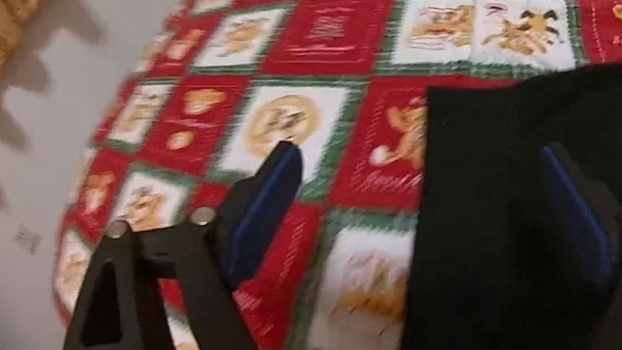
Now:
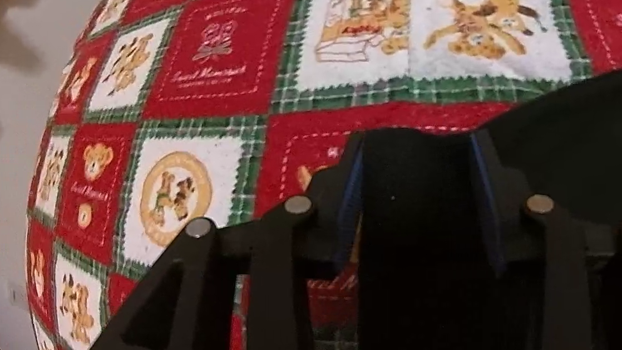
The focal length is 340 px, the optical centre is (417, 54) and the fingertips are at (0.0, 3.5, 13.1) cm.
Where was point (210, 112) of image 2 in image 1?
[322, 71]
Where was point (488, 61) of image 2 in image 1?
[522, 55]
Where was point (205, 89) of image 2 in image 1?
[318, 57]
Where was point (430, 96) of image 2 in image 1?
[482, 73]
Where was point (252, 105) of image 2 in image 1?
[358, 69]
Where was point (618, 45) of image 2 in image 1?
[611, 54]
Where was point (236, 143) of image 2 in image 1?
[343, 91]
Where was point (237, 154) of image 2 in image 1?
[343, 98]
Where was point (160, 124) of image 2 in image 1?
[276, 77]
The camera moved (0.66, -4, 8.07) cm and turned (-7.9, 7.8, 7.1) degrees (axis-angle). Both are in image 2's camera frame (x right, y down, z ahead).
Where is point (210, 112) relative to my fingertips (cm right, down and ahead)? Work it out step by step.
Same point in image 1: (322, 71)
Lens distortion: too large to triangulate
Depth by eye ≈ 15.4 cm
Right of the camera ≈ -10.9 cm
Down from the camera ≈ 3.0 cm
Offset = (right, down, depth) - fingertips = (-10.9, 3.0, 15.4) - (0.0, 3.5, 13.1) = (-10.9, -0.5, 2.3) cm
Between the fingers? no
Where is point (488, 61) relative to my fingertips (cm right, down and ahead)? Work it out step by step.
Same point in image 1: (522, 55)
Lens distortion: small
With the camera's turn undone = (522, 55) rotated by (7.9, -7.8, -7.1) degrees = (470, -1)
Disparity in y = -1 - 61 = -62 px
Pixels from centre = -1 - 54 = -55 px
Depth = (focal length × move down - pixels from centre × move ahead) / disparity = (340 × (-4) - (-55) × 8.07) / (-62) = (-1360 - (-443.85)) / (-62) = -916.15 / (-62) = 14.8 cm
Right of the camera = (x - centre x) × depth / focal length = (488 - 417) × 14.8 / 340 = 3.1 cm
Down from the camera = (y - centre y) × depth / focal length = (61 - 54) × 14.8 / 340 = 0.3 cm
Offset = (right, down, depth) - fingertips = (3.1, 0.3, 14.8) - (0.0, 3.5, 13.1) = (3.1, -3.2, 1.7) cm
Between the fingers? no
